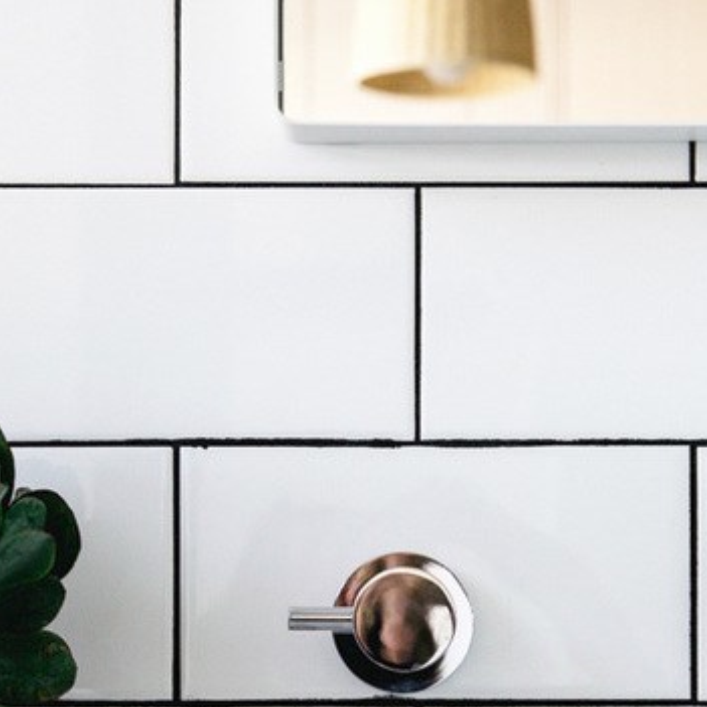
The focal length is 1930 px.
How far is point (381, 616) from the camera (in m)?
0.944
